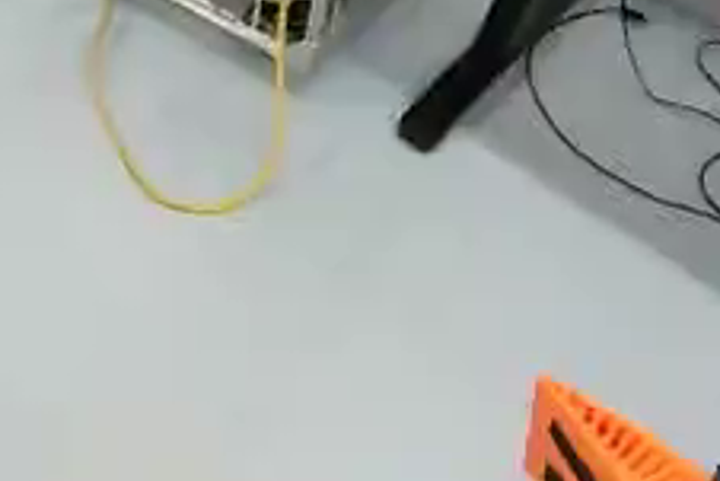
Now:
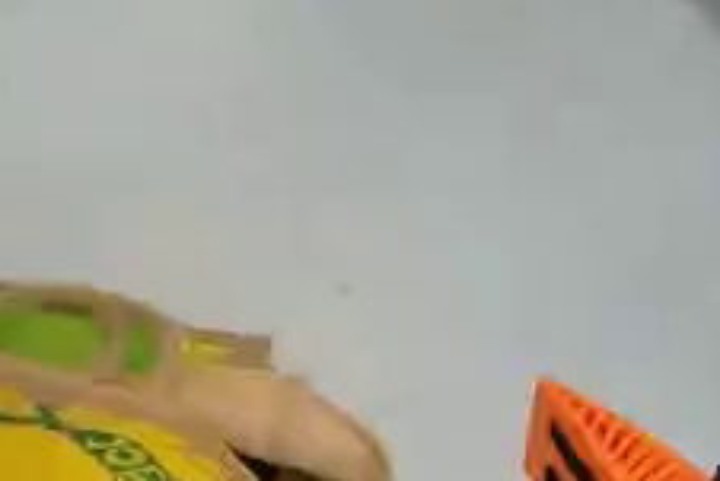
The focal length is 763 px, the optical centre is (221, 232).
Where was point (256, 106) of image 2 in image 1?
[191, 319]
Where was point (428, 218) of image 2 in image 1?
[356, 389]
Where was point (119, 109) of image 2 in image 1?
[72, 342]
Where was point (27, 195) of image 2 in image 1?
out of view
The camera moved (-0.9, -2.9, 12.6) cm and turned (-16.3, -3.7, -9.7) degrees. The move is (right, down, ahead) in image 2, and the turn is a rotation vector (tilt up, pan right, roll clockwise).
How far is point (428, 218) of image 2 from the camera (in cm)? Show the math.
In image 1: (356, 389)
Lens distortion: small
Without the rotation = (356, 389) rotated by (16.3, 3.7, 9.7) degrees = (394, 196)
Parallax in x = 394 - 428 = -34 px
Pixels from centre = 394 - 221 = 173 px
Depth = (focal length · move right - pixels from centre · move ahead) / parallax = (763 · (-0.9) - 173 · 12.6) / (-34) = (-686.7 - 2179.8) / (-34) = -2866.5 / (-34) = 84.3 cm
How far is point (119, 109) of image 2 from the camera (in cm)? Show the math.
In image 1: (72, 342)
Lens distortion: small
Without the rotation = (72, 342) rotated by (16.3, 3.7, 9.7) degrees = (124, 102)
Parallax in y = 102 - 109 = -7 px, too small to triangulate
Depth ≈ 85.1 cm
